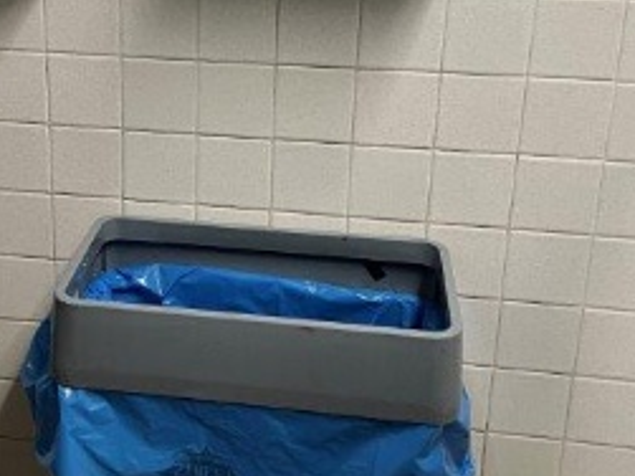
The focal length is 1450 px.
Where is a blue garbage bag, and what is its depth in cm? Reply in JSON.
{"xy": [249, 431], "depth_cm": 163.0}
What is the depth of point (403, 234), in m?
1.807
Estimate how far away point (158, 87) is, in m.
1.801
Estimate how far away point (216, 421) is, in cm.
163.3
